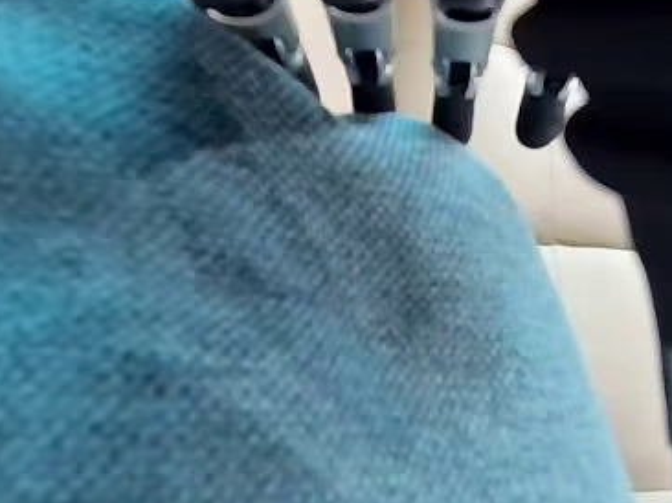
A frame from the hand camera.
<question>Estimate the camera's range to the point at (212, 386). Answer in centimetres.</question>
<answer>8.2 centimeters</answer>
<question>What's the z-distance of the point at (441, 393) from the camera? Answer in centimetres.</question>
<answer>8.9 centimeters</answer>
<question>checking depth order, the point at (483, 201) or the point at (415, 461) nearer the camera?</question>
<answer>The point at (415, 461)</answer>
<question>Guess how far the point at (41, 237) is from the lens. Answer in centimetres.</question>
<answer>8.9 centimeters</answer>
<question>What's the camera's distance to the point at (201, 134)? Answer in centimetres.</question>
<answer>9.9 centimeters</answer>
